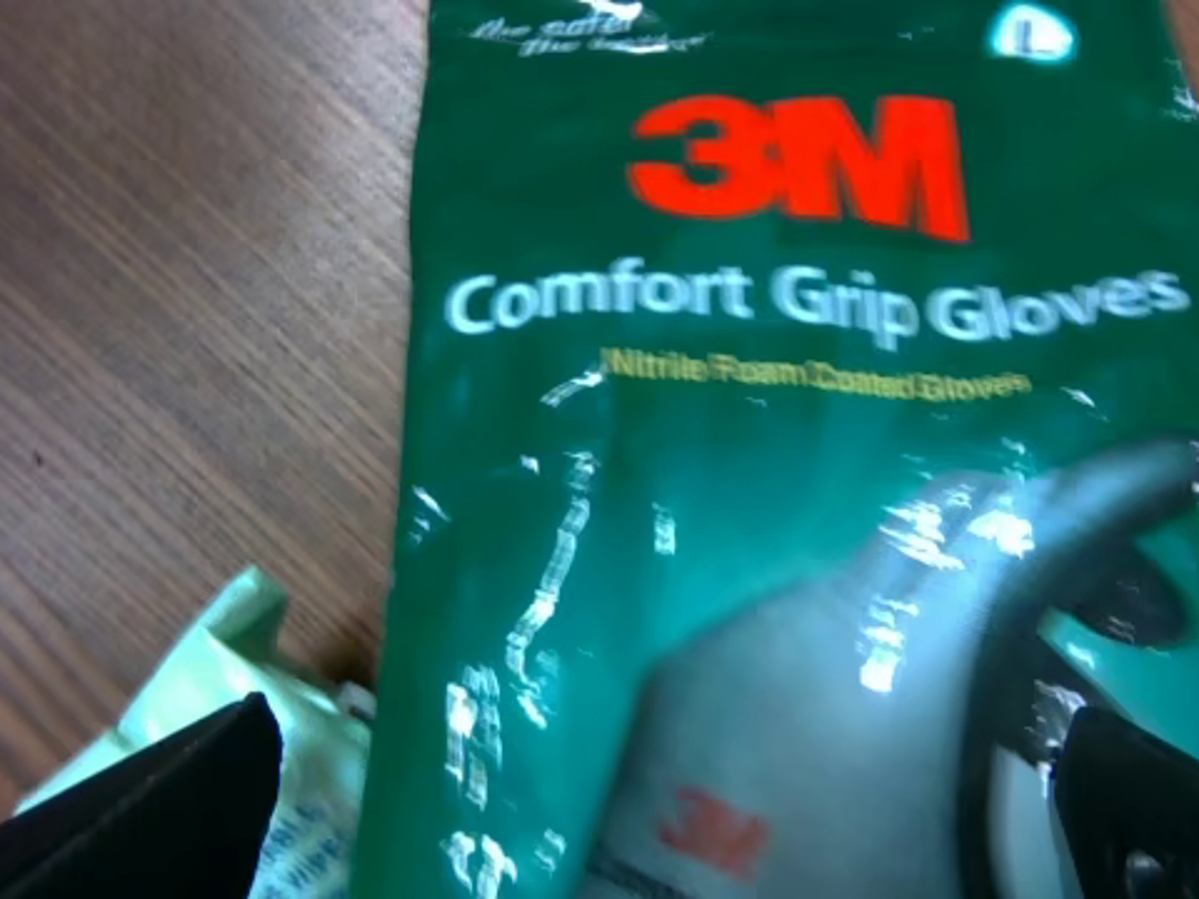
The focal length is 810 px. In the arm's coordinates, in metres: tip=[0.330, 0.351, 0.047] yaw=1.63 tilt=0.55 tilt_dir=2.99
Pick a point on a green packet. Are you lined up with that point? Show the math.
Green packet: at (863, 503)
Going straight down, the gripper lands at: (658, 724)
Offset right in the image ~ 0.031 m
Offset up in the image ~ 0.029 m
Image right, in the arm's axes = (cos(yaw), sin(yaw)) = (cos(1.63), sin(1.63)) = (-0.059, 0.998)
Image up, in the arm's axes = (-sin(yaw), cos(yaw)) = (-0.998, -0.059)
Move = offset right * image right + offset up * image up = 0.031 * (-0.059, 0.998) + 0.029 * (-0.998, -0.059) = (-0.031, 0.029) m
Goal = tip + move = (0.330, 0.351) + (-0.031, 0.029) = (0.299, 0.380) m
Distance to move = sqrt((-0.031)**2 + 0.029**2) = 0.042 m
Lined up (within 0.02 m)? 0.042 >= 0.02, so no
